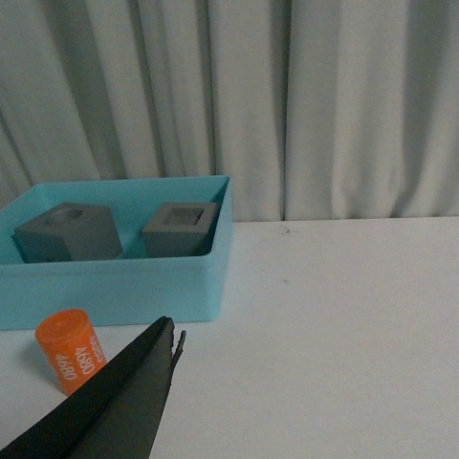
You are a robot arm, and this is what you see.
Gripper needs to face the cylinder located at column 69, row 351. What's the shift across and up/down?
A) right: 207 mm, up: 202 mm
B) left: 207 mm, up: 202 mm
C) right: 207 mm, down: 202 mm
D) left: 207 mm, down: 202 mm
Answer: D
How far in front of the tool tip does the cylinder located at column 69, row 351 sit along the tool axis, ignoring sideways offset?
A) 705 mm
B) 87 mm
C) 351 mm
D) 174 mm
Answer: D
